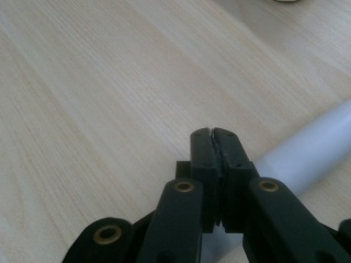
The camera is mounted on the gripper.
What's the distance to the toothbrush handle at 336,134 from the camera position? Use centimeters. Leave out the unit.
12.7
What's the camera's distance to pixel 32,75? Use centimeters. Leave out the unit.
15.2
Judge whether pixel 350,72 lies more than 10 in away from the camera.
No.
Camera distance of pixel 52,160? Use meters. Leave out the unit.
0.130
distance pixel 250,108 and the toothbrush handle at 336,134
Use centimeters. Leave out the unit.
4.9
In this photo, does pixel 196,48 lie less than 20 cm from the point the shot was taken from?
Yes.
